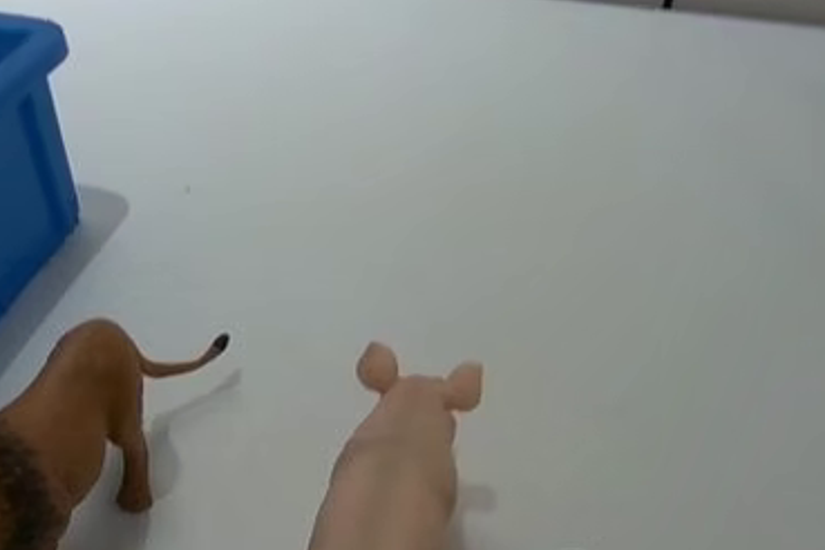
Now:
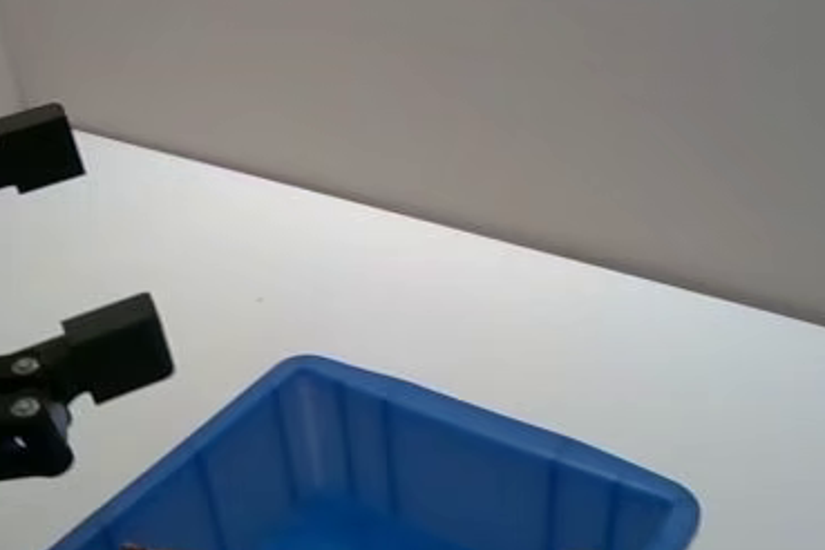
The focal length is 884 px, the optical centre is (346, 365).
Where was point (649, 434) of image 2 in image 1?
[111, 70]
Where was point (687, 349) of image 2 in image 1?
[157, 1]
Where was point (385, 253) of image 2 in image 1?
out of view
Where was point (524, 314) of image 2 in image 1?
out of view
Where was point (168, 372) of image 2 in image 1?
out of view
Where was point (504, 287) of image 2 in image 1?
out of view
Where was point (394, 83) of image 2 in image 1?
out of view
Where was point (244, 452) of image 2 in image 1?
out of view
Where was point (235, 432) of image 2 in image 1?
out of view
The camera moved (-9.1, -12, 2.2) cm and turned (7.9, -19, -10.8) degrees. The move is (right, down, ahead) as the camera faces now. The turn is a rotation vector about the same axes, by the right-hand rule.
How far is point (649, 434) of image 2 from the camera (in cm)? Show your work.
Same point in image 1: (111, 70)
Lens distortion: small
Without the rotation = (111, 70) rotated by (-7.9, 19, 10.8) degrees = (456, 196)
Disparity in y = 196 - 434 = -238 px
Pixels from centre = 196 - 365 = -169 px
Depth = (focal length · move down - pixels from centre · move ahead) / disparity = (884 · (-12) - (-169) · 2.2) / (-238) = (-10608 - (-371.8)) / (-238) = -10236.2 / (-238) = 43.0 cm
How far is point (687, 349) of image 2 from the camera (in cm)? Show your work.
Same point in image 1: (157, 1)
Lens distortion: small
Without the rotation = (157, 1) rotated by (-7.9, 19, 10.8) degrees = (511, 138)
Disparity in y = 138 - 349 = -211 px
Pixels from centre = 138 - 365 = -227 px
Depth = (focal length · move down - pixels from centre · move ahead) / disparity = (884 · (-12) - (-227) · 2.2) / (-211) = (-10608 - (-499.4)) / (-211) = -10108.6 / (-211) = 47.9 cm
